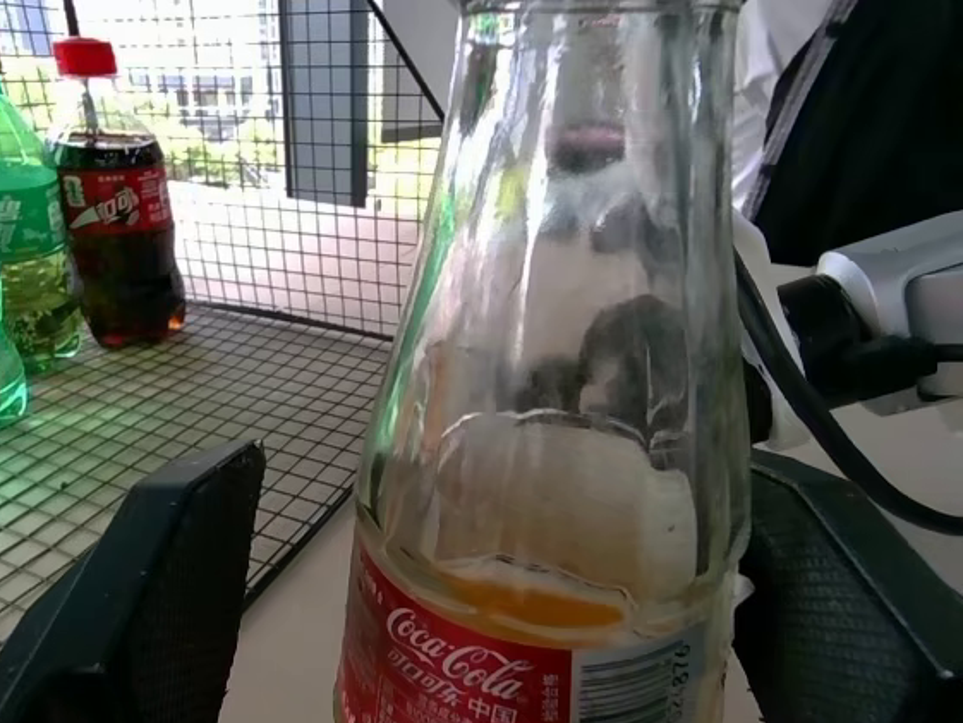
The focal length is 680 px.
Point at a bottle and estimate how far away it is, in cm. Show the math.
Location: (110, 164)
Opposite edges: (85, 39), (143, 340)
Size in the image = √((143 − 85)² + (340 − 39)²) = 307 px
Physical size ≈ 15.6 cm
Depth = focal length × physical size ÷ size in the image = 680 × 15.6 ÷ 307 = 34.6 cm
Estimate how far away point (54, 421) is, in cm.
31.9
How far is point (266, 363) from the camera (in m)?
0.38
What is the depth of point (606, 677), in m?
0.07
